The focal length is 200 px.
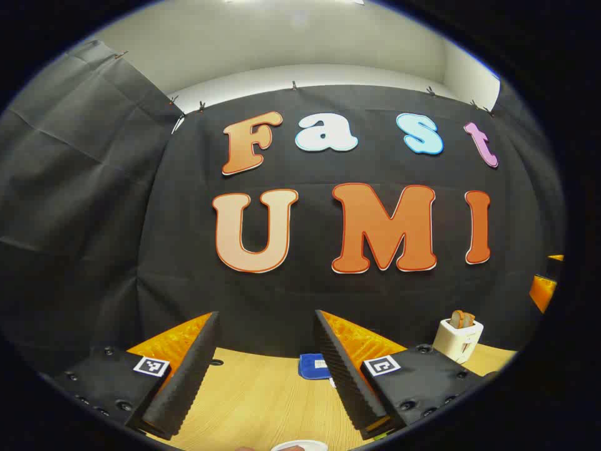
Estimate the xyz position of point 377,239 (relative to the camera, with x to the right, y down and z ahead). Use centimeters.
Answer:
(23.9, 4.7, 58.7)

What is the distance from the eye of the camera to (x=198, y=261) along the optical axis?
64.7 centimetres

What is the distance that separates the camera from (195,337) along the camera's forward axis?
0.290 ft

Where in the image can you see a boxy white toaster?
(457, 338)

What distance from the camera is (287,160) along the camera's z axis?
68.5cm

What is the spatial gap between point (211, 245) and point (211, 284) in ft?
0.527

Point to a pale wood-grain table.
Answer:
[252,401]

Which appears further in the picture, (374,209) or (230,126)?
(230,126)

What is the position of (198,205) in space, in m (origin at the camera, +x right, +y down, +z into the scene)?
(-0.384, -0.088, 0.685)

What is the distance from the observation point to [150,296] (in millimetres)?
566

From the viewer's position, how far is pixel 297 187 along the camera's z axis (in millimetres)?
659

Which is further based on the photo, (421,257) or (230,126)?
(230,126)

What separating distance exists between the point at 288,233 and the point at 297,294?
0.736 feet

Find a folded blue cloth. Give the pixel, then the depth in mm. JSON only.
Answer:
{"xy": [312, 366], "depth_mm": 503}

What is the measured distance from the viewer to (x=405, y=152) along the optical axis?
63.0 cm

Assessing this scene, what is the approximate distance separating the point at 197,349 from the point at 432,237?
690 millimetres

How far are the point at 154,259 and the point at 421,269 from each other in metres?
0.946

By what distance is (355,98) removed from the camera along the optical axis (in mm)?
705

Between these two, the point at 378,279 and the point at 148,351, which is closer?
the point at 148,351

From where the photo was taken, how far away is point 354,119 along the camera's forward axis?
27.02 inches
